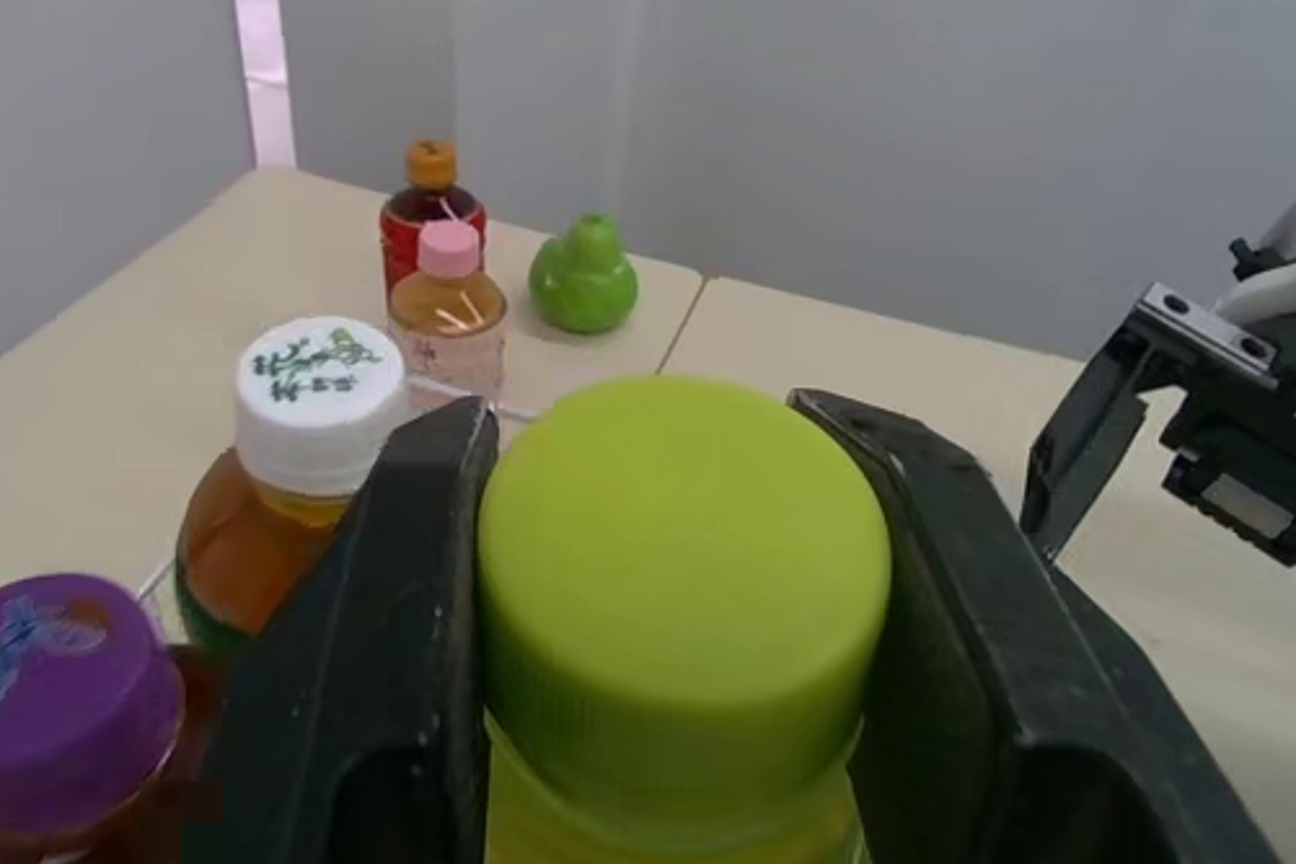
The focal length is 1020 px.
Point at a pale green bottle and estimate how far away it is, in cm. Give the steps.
Position in the image: (689, 565)
Edge pixels: (485, 664), (871, 661)
Apparent size = √((871 − 485)² + (664 − 661)²) = 386 px
True size ≈ 2.7 cm
Distance from the camera = focal length × true size ÷ apparent size = 1020 × 2.7 ÷ 386 = 7.1 cm
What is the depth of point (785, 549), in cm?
7.1
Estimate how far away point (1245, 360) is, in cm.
20.1
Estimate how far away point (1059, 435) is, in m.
0.199
